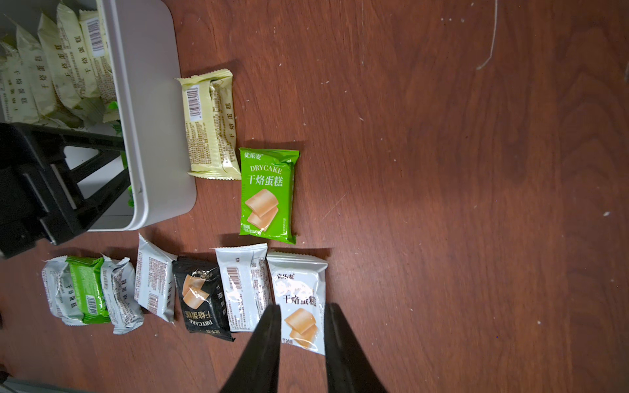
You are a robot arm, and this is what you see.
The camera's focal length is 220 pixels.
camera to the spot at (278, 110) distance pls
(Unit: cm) 18.1 cm.
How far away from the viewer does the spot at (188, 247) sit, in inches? 8.8 in.
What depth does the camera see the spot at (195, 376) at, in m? 0.248 m.
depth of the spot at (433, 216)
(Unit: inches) 6.4 in.
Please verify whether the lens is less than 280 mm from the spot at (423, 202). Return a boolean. True
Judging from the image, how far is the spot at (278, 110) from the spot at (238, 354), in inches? 8.9 in.
